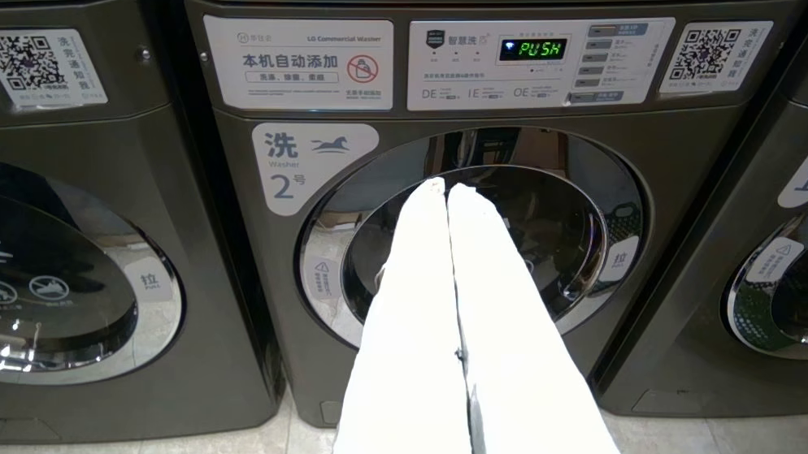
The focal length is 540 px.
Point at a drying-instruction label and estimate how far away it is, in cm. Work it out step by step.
Position in the image: (304, 65)
Endpoints: (213, 62), (393, 67)
Size in pixels = √((393 - 213)² + (67 - 62)²) = 180 px
True size ≈ 18.9 cm
Distance = focal length · true size / size in pixels = 540 · 18.9 / 180 = 56.7 cm
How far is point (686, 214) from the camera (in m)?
0.855
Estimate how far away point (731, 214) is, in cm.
79.0
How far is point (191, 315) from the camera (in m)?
0.893
